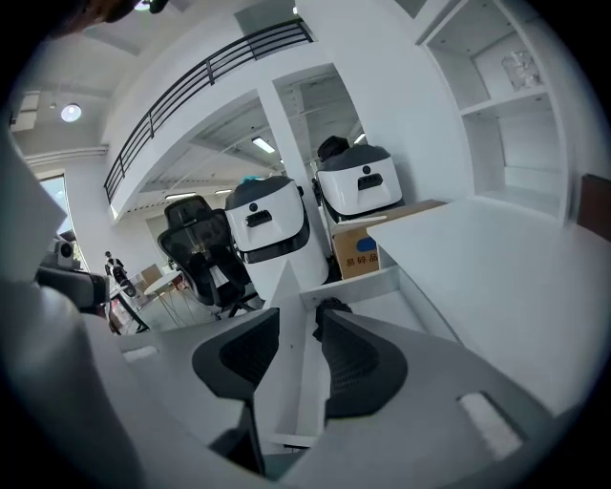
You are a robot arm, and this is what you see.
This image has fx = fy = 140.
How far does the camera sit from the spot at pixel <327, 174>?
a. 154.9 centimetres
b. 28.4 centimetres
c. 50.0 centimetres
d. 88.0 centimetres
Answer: d.
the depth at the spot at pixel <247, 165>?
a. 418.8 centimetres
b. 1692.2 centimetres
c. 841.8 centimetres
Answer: a.
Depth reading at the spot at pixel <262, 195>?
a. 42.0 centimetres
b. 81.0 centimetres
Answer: b.
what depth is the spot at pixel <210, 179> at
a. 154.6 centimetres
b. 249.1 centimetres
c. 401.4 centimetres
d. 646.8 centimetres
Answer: c.
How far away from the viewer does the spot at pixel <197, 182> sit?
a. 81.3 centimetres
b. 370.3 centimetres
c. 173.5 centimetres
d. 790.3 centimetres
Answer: b.
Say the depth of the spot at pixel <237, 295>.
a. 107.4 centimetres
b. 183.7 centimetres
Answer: a.
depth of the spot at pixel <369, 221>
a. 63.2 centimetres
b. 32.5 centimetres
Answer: a.
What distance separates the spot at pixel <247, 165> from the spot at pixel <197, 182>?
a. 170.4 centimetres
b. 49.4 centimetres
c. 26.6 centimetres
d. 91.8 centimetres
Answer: a.
